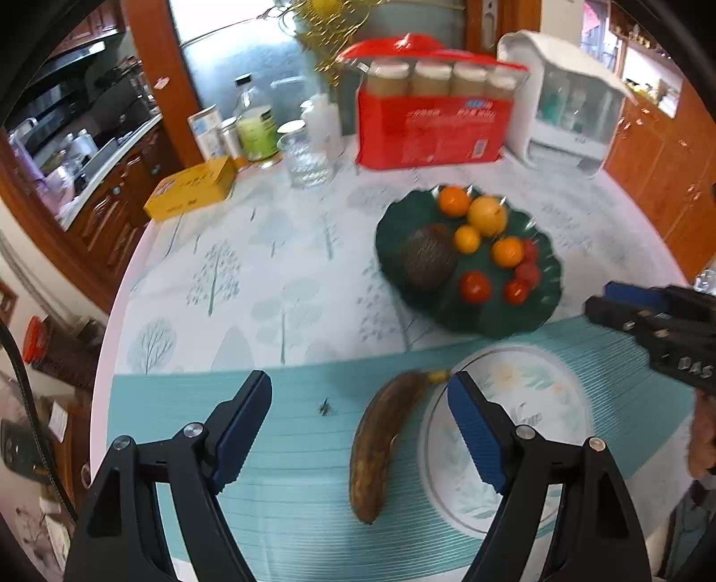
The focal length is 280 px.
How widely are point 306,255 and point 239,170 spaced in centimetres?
31.8

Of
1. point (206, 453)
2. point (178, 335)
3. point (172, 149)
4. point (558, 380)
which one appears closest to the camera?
point (206, 453)

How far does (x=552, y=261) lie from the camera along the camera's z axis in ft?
0.936

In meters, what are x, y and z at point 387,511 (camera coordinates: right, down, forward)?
(0.027, 0.181, 0.189)

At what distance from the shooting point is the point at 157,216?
42.8 cm

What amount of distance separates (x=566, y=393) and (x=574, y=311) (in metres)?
0.112

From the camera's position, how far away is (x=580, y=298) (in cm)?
27.9

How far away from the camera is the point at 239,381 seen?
262 mm

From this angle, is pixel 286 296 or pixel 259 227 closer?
pixel 286 296

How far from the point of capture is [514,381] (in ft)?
0.787

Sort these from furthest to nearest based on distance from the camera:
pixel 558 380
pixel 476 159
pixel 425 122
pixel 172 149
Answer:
1. pixel 172 149
2. pixel 476 159
3. pixel 425 122
4. pixel 558 380

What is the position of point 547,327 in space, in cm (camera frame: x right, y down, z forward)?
(22.4, 2.9, 26.5)

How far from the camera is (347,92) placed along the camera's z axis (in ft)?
1.547

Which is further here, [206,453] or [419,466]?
[419,466]

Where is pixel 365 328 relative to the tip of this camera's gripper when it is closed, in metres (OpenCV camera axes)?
(0.010, -0.008, 0.155)

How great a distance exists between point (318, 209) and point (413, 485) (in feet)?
1.222

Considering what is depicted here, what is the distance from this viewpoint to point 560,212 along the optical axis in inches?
14.41

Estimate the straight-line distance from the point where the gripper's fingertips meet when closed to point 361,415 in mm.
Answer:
128

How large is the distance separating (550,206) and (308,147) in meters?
0.433

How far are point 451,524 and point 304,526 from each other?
0.131m

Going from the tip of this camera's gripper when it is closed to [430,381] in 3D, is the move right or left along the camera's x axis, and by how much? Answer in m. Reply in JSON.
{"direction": "right", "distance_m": 0.067}

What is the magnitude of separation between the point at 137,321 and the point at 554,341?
55.6 centimetres

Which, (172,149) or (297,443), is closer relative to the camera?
(297,443)

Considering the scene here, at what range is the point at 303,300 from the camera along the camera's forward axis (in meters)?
0.309

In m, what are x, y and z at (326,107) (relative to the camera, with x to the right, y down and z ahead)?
(-0.053, -0.344, 0.393)

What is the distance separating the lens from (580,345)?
24.7cm

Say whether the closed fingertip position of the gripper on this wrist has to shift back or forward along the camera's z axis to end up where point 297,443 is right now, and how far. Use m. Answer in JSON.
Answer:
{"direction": "forward", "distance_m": 0.097}
